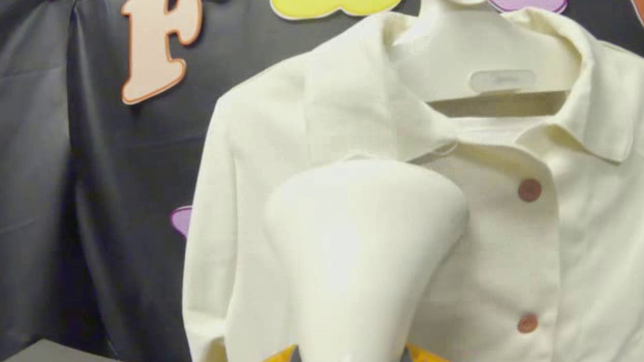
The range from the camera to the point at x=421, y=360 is 10.8 cm.
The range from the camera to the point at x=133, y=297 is 57.8 cm.
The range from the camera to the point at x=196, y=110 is 53.4 cm.
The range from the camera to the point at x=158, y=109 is 54.6 cm.
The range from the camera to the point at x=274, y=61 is 51.3 cm.
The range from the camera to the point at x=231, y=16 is 51.9 cm.
